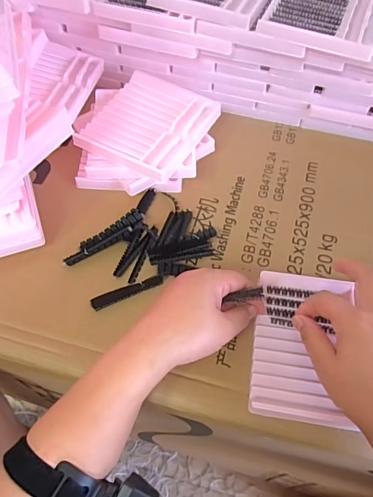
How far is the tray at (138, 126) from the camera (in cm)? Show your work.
Opposite edges: (74, 124), (177, 170)
Real size ≈ 14.0 cm
Size in the image = √((177 - 74)² + (170 - 124)²) = 113 px
Focal length ≈ 390 px
Depth = focal length × real size / size in the image = 390 × 14.0 / 113 = 48.3 cm
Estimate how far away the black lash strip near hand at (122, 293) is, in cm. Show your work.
Opposite edges: (91, 306), (162, 276)
Real size ≈ 8.3 cm
Size in the image = √((162 - 91)² + (306 - 276)²) = 77 px
Depth = focal length × real size / size in the image = 390 × 8.3 / 77 = 42.0 cm
